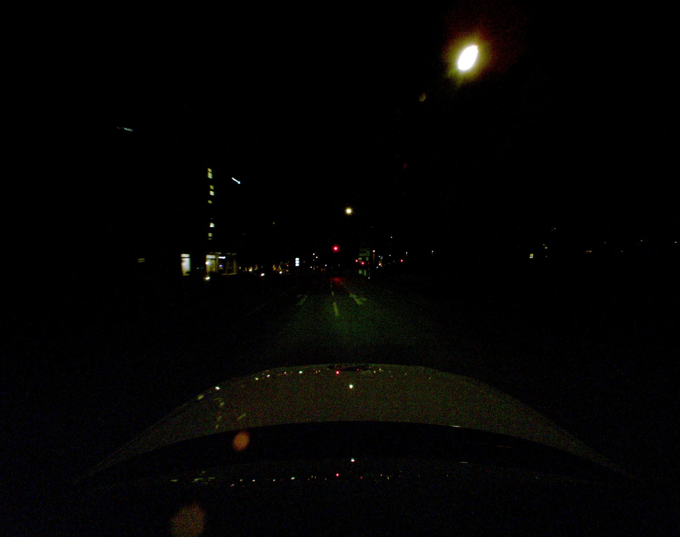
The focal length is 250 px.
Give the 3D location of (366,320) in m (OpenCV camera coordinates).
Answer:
(0.61, 1.50, 7.21)

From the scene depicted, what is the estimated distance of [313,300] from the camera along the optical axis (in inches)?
456

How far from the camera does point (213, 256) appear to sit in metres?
46.6

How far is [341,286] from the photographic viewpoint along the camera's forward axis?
67.6ft

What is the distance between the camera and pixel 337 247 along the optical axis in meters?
58.0

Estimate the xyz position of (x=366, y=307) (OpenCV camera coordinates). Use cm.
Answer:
(81, 150, 960)

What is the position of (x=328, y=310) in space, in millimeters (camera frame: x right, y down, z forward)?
(-575, 1522, 9042)

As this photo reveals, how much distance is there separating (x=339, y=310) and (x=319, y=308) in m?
0.97

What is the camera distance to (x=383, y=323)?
22.5ft

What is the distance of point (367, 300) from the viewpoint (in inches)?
464

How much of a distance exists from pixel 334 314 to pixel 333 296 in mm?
5303

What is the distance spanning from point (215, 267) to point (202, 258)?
3662 mm

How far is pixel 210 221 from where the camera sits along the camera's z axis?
1705 cm

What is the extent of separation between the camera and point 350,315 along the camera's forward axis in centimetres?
804

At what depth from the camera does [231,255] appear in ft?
171
